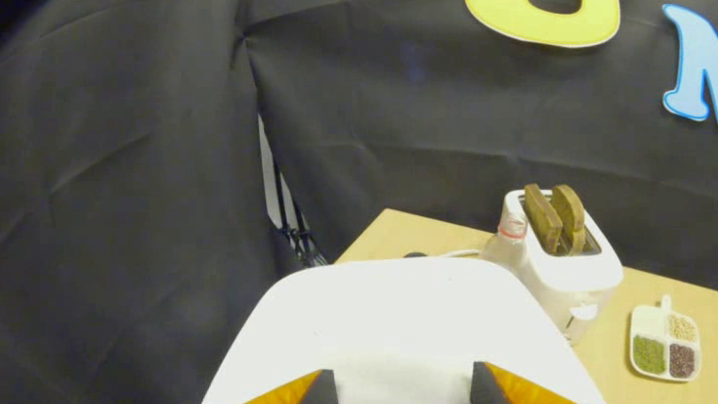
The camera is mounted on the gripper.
> Depth reading at the point at (205, 39)?
A: 100.5 in
B: 211.7 in
C: 22.6 in
D: 47.7 in
C
> Depth reading at the point at (275, 211)?
A: 108.8 in
B: 64.3 in
C: 37.9 in
C
> Depth reading at the point at (623, 82)?
A: 20.3 in
B: 14.2 in
B
> Depth reading at the point at (435, 80)?
A: 4.7 in
B: 10.0 in
C: 2.2 in
D: 21.3 in
D
